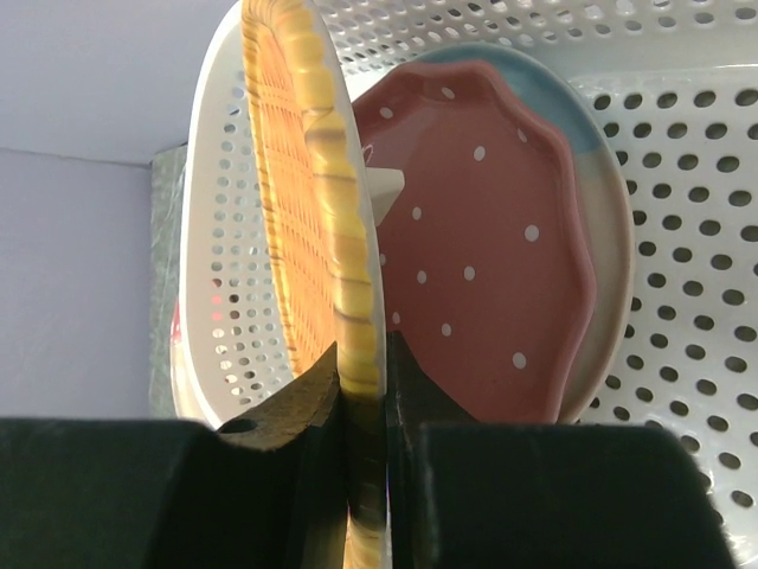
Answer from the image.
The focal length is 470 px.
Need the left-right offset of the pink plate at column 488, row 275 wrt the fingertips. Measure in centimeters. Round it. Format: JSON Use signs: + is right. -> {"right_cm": 5}
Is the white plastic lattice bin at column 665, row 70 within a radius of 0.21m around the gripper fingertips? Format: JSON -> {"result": true}
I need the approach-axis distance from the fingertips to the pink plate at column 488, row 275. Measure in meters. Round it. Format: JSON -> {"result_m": 0.05}
